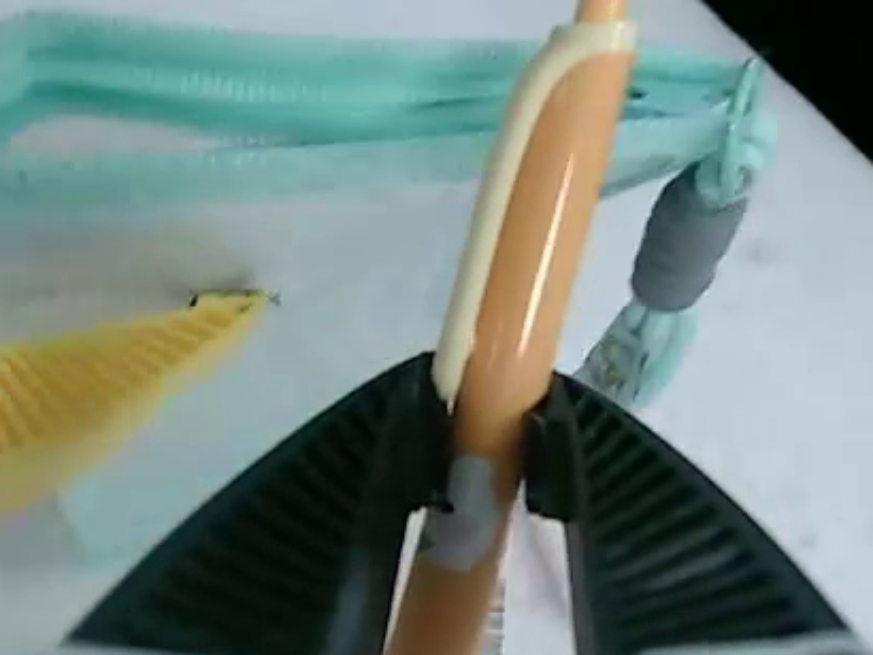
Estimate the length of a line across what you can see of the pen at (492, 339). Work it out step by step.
Real span ≈ 1.6 cm
Opposite edges: (446, 327), (557, 356)
Apparent span = sqrt((557 - 446)^2 + (356 - 327)^2) = 115 px
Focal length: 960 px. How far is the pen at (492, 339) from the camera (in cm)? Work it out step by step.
Distance = focal length * real span / apparent span = 960 * 1.6 / 115 = 13.4 cm
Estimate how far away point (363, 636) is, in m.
0.092
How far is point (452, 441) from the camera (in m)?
0.133
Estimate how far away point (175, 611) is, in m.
0.084
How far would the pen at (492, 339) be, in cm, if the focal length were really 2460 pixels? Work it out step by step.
Distance = focal length * real span / apparent span = 2460 * 1.6 / 115 = 34.2 cm
